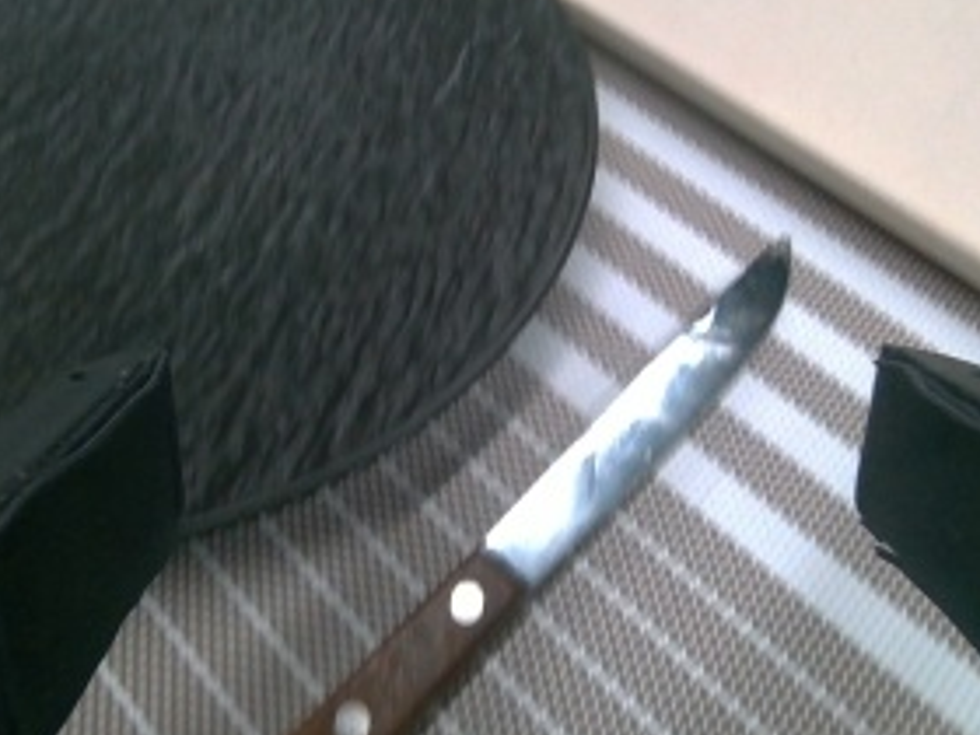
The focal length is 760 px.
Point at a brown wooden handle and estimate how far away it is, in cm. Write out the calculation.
Position in the image: (369, 715)
Edges: (383, 647), (435, 699)
Apparent size = sqrt((435 - 383)^2 + (699 - 647)^2) = 74 px
True size ≈ 1.3 cm
Depth = focal length * true size / apparent size = 760 * 1.3 / 74 = 13.4 cm
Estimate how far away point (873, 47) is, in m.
0.21
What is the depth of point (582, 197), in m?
0.16
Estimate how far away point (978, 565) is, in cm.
7.8
